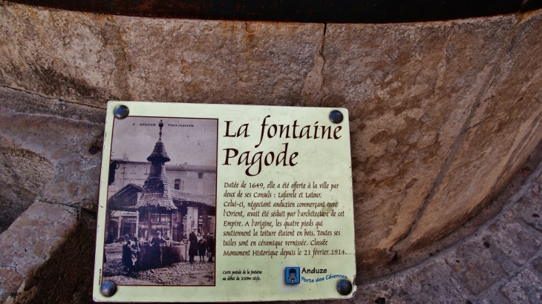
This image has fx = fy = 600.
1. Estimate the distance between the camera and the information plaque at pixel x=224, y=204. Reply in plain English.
Looks like 69.6 cm.
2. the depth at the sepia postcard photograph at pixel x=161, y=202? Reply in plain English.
69.5 cm from the camera.
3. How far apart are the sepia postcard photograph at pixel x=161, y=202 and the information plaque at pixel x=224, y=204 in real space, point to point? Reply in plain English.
approx 7.4 cm
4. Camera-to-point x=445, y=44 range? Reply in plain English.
Its depth is about 72.3 cm.
